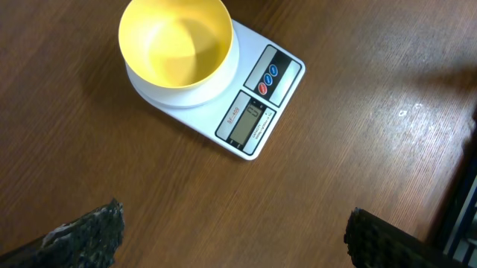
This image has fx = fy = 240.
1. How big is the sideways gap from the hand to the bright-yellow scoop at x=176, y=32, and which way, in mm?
Left 78 mm
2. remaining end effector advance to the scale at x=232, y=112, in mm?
219 mm
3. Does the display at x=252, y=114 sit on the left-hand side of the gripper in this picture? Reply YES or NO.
NO
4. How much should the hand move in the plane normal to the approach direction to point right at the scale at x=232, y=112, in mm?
Left 7 mm, down 39 mm
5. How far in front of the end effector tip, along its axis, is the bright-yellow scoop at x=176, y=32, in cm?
25.3 cm
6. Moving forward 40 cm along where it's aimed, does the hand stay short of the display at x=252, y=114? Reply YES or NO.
NO
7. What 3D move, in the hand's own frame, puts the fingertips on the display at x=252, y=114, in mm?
Right 17 mm, down 42 mm, forward 221 mm
